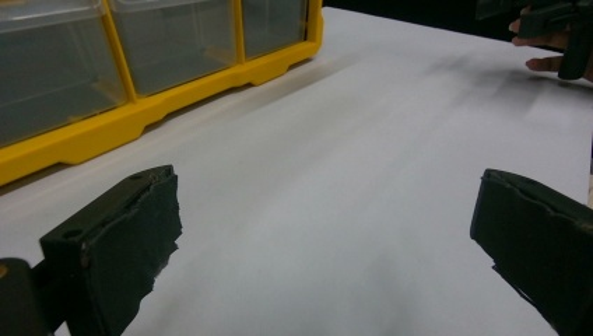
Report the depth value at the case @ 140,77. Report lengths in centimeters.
24.6 cm
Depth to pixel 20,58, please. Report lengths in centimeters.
18.2 cm
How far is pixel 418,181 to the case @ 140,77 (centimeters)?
23.6 cm
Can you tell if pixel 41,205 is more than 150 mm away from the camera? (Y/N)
Y
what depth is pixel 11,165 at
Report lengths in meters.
0.190 m
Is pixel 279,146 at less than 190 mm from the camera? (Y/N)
N
